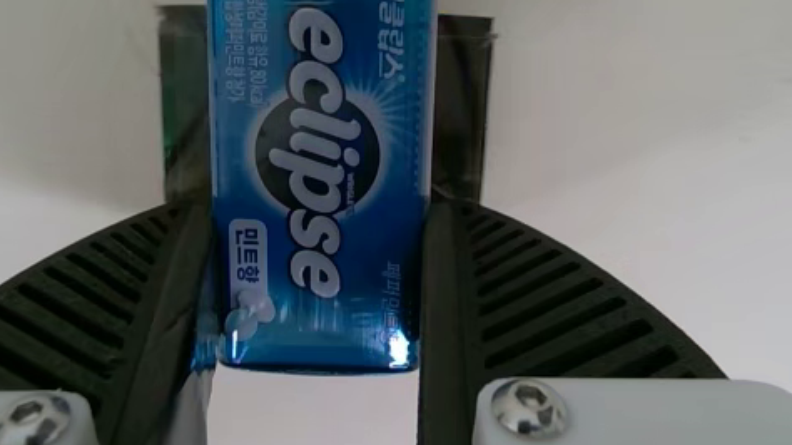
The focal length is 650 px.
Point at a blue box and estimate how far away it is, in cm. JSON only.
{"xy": [321, 27], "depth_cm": 10.7}
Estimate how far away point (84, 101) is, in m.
0.14
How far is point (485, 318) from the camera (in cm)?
9.0
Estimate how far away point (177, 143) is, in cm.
13.7
